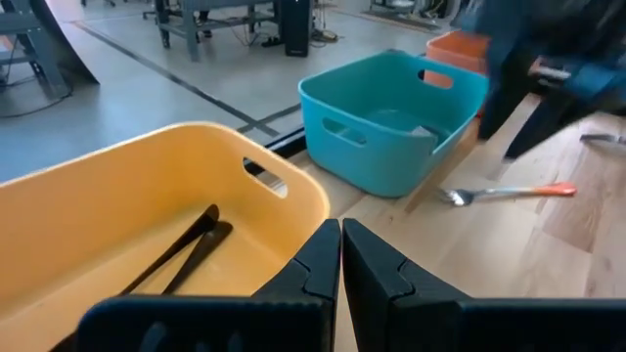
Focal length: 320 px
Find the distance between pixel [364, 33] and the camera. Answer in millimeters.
Maybe 4306 millimeters.
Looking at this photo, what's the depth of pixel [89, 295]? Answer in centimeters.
Depth: 20.1 centimeters.
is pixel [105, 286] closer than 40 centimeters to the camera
Yep.
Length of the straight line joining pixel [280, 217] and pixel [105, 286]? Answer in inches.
I get 4.9 inches.
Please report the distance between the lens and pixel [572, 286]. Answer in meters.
About 0.234 meters from the camera.
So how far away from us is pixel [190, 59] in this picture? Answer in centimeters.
Roughly 313.3 centimeters.
